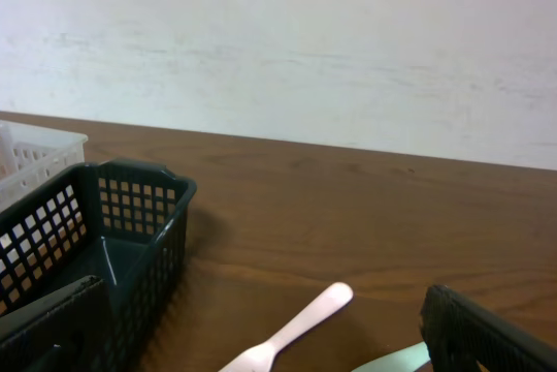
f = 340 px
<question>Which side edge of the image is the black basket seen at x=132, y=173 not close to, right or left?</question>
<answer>right</answer>
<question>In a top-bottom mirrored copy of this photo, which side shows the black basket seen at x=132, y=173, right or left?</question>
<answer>left</answer>
